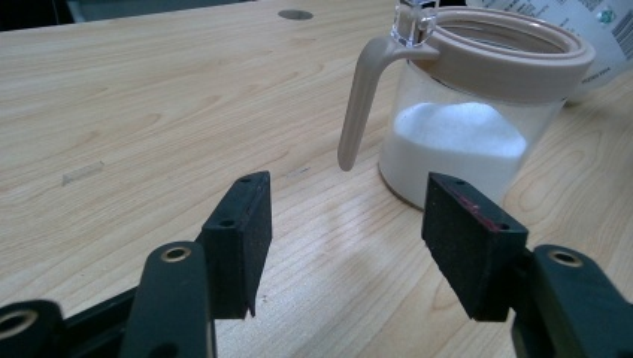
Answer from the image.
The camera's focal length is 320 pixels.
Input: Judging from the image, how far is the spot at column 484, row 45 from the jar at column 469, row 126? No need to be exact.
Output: Roughly 36 millimetres.
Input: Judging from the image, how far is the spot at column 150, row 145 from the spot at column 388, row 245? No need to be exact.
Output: Roughly 165 millimetres.
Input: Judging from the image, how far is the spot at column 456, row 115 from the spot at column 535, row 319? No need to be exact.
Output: Roughly 104 millimetres.
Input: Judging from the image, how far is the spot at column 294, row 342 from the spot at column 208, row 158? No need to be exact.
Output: Roughly 127 millimetres.
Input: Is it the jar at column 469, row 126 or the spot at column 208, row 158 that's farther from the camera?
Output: The spot at column 208, row 158 is further.
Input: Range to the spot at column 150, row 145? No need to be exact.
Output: About 213 millimetres from the camera.
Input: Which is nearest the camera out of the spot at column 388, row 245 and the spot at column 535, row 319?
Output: Closer: the spot at column 535, row 319
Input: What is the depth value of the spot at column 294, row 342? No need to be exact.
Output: About 128 millimetres.
